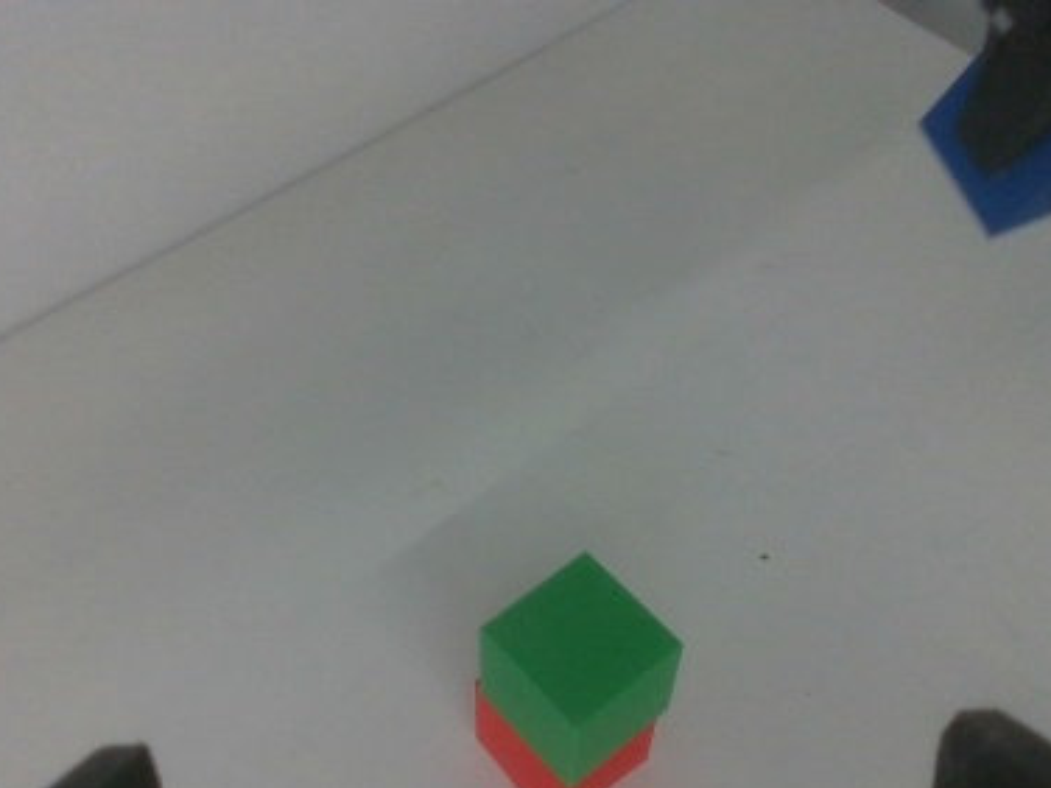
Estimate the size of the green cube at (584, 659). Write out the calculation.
True span ≈ 6.4 cm
Edge pixels: (511, 726), (644, 606)
Apparent span = √((644 - 511)² + (726 - 606)²) = 179 px
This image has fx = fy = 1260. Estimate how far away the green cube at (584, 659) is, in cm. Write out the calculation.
Depth = focal length · true span / apparent span = 1260 · 6.4 / 179 = 45.1 cm
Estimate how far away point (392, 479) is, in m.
0.619
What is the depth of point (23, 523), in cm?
59.6
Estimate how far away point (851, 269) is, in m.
0.702
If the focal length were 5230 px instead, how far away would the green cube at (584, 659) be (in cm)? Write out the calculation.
Depth = focal length · true span / apparent span = 5230 · 6.4 / 179 = 187.0 cm
